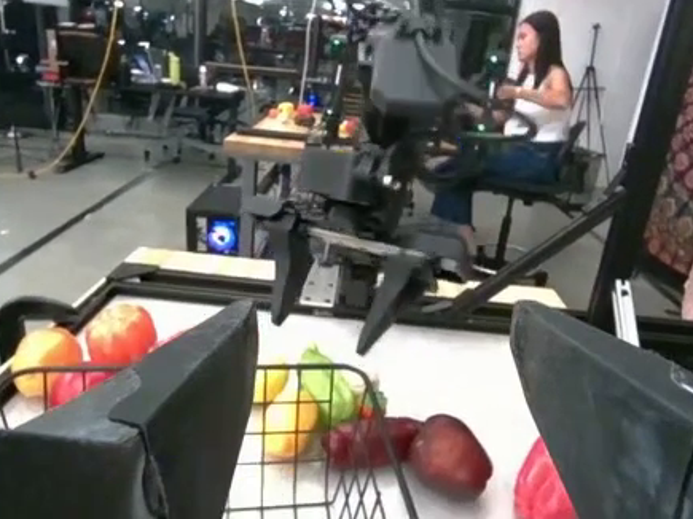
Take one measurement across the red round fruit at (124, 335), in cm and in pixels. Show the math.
True span ≈ 7.4 cm
Endpoints: (85, 335), (155, 335)
Span in pixels = 155 - 85 = 70 px
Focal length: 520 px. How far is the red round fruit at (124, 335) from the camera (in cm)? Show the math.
Depth = focal length · true span / span in pixels = 520 · 7.4 / 70 = 55.0 cm
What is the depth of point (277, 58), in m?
4.220
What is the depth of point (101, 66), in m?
3.494
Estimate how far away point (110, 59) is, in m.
3.513
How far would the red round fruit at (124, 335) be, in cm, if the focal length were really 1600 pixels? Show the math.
Depth = focal length · true span / span in pixels = 1600 · 7.4 / 70 = 169.1 cm
